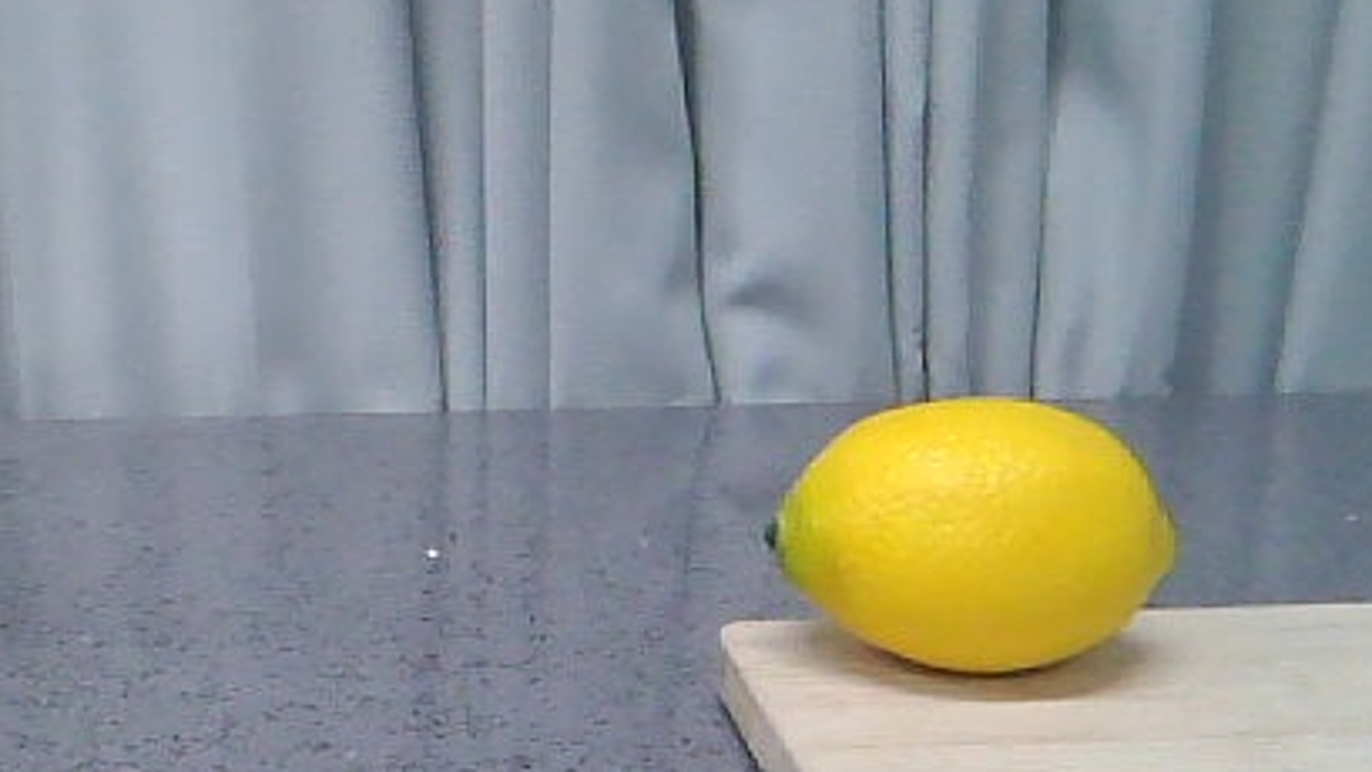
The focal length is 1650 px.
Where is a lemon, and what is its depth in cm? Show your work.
Location: (981, 535)
Endpoints: (866, 418), (1091, 643)
Size in the image = √((1091 − 866)² + (643 − 418)²) = 318 px
Physical size ≈ 7.2 cm
Depth = focal length × physical size ÷ size in the image = 1650 × 7.2 ÷ 318 = 37.4 cm
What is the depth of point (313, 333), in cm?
72.5
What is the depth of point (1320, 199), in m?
0.730
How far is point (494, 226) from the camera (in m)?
0.714
